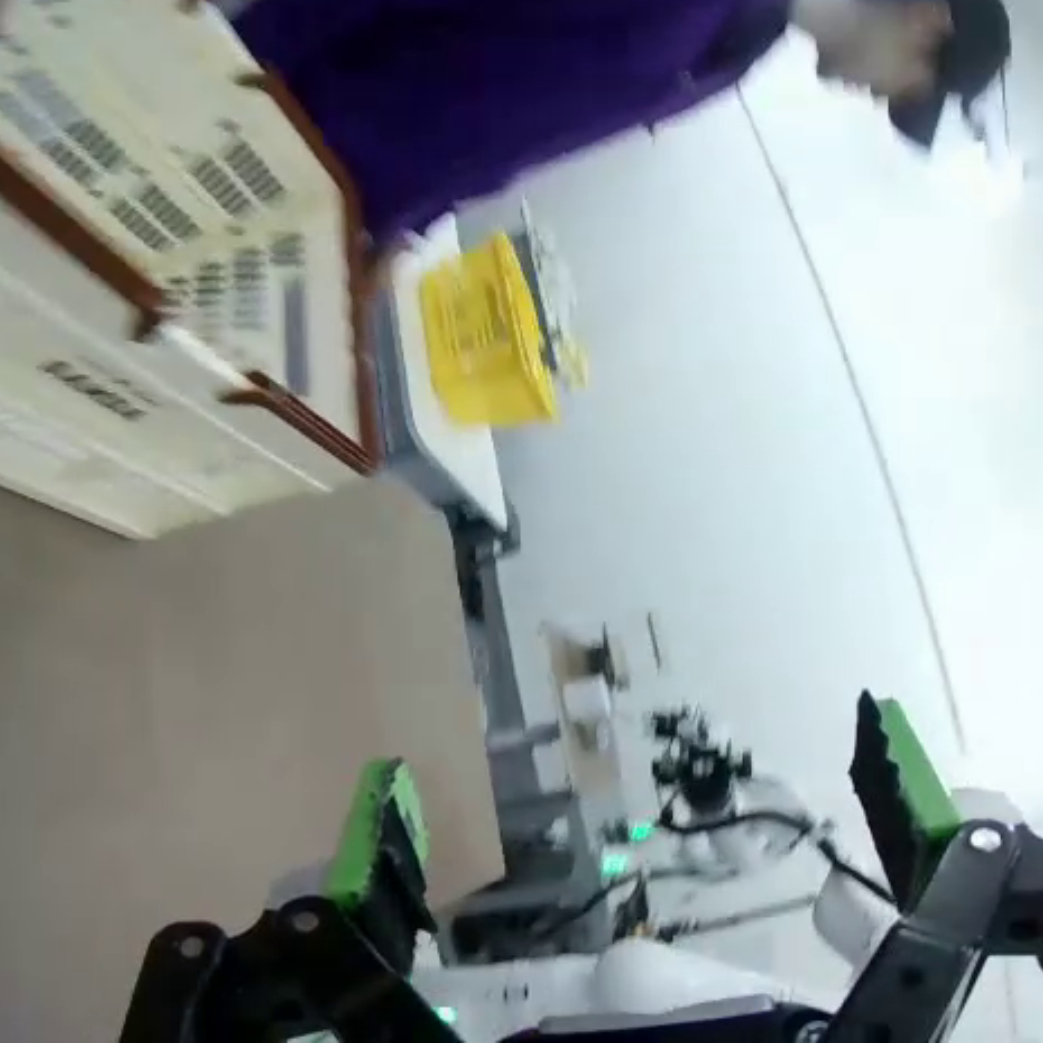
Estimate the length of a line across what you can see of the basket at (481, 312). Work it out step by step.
Physical size ≈ 34.6 cm
Edge pixels: (464, 256), (503, 424)
Size in pixels = √((503 − 464)² + (424 − 256)²) = 172 px
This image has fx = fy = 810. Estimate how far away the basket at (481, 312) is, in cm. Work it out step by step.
Depth = focal length × physical size / size in pixels = 810 × 34.6 / 172 = 162.9 cm
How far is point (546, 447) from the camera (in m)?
4.643
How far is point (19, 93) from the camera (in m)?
0.386
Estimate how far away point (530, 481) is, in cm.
464.4
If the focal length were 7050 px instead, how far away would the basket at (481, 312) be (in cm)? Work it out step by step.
Depth = focal length × physical size / size in pixels = 7050 × 34.6 / 172 = 1418.2 cm
